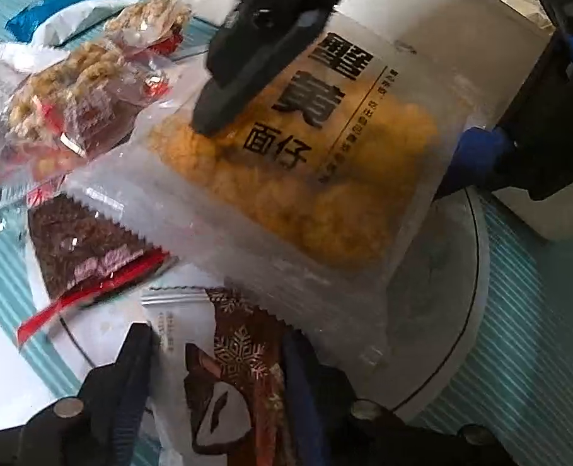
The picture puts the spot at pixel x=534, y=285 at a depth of 16.5 centimetres.
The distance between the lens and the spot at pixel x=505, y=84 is 13.1 centimetres.
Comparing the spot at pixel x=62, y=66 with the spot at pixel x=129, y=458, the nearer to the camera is the spot at pixel x=129, y=458.
